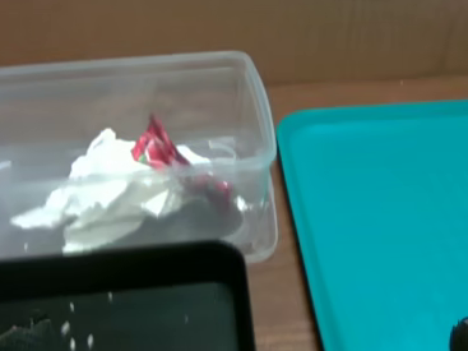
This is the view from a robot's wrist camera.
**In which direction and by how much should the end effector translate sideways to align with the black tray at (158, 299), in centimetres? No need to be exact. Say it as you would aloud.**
left by seven centimetres

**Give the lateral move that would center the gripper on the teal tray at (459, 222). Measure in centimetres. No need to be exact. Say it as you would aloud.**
right by nineteen centimetres

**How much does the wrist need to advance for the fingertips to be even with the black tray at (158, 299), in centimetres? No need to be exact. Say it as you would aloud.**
eighteen centimetres

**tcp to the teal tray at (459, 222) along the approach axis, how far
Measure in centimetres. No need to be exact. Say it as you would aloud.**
twenty-five centimetres

